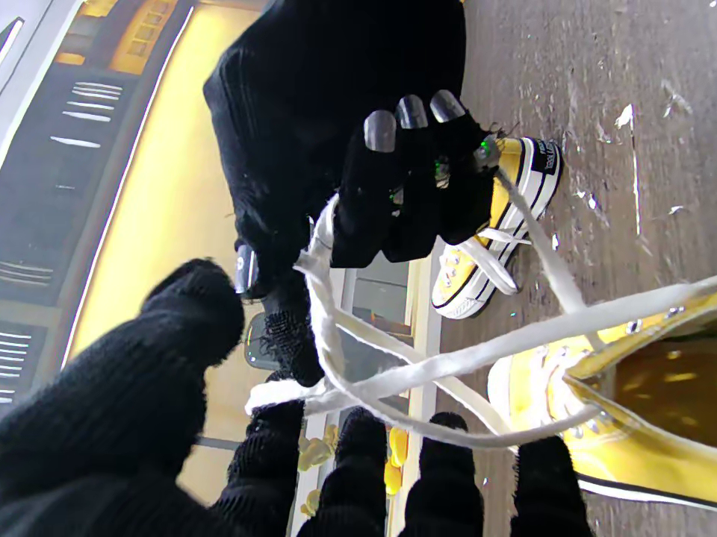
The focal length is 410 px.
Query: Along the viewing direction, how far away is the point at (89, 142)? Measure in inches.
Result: about 24.4 in
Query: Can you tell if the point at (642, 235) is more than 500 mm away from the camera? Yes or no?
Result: no
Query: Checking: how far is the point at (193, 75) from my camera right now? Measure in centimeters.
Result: about 67.6 cm
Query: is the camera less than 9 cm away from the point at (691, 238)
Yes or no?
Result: no
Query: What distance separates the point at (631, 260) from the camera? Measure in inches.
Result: about 9.2 in
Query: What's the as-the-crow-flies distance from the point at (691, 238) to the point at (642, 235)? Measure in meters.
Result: about 0.033 m
